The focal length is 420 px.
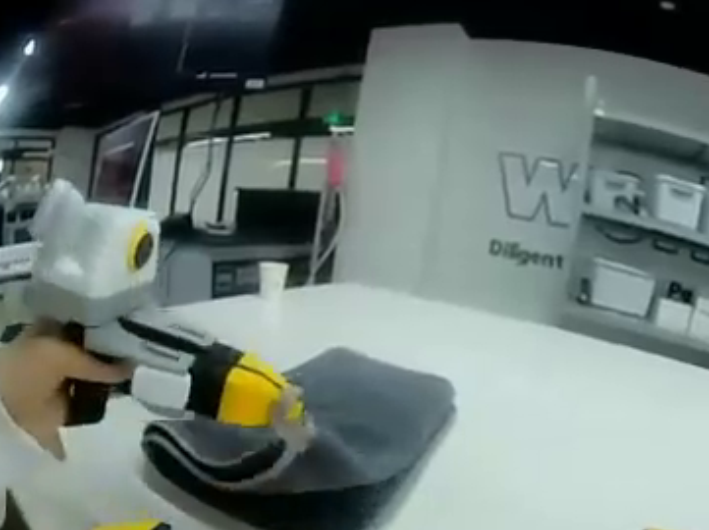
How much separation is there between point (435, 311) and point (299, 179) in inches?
124.23

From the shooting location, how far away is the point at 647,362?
2.780 feet

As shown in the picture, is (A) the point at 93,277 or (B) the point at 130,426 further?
(B) the point at 130,426

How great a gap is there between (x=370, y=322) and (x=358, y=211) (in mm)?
2303

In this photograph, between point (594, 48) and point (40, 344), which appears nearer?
point (40, 344)

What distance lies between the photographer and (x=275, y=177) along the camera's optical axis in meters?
4.14

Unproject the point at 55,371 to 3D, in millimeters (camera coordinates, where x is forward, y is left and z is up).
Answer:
(181, 167, -49)

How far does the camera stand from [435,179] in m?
2.87

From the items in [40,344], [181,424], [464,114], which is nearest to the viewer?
[40,344]

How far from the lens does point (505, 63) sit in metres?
2.70

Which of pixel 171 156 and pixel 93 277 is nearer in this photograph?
pixel 93 277

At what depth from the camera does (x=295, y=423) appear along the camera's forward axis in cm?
22.2

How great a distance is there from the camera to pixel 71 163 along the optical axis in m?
4.70

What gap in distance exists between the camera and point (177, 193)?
485.6 cm

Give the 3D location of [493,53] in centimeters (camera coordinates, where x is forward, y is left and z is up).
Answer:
(273.4, -98.6, 164.7)

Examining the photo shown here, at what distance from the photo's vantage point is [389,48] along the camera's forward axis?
2.97 meters

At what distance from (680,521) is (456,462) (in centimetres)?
24.1

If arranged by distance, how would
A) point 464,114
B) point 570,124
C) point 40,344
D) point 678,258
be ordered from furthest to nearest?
point 464,114 → point 570,124 → point 678,258 → point 40,344

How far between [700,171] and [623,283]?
3.584 feet

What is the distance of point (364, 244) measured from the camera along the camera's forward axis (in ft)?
10.25

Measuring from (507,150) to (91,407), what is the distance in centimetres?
295.6

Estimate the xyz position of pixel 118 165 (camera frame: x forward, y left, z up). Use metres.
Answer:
(0.714, 0.464, 0.215)

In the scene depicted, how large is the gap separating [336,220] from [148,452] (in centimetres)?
284.1
